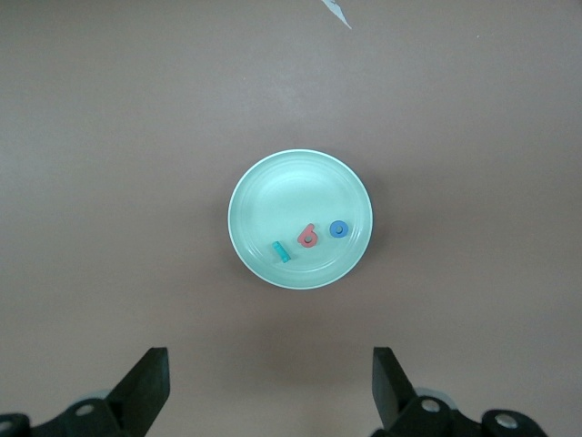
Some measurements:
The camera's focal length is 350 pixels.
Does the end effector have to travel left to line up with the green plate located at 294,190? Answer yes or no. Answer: no
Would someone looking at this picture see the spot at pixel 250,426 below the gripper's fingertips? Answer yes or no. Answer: yes
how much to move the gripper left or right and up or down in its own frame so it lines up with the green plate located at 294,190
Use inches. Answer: right by 0.4 inches and up by 3.0 inches
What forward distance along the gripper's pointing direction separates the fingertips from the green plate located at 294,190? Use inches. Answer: 13.4 inches
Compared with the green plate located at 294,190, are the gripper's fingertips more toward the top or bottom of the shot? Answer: bottom
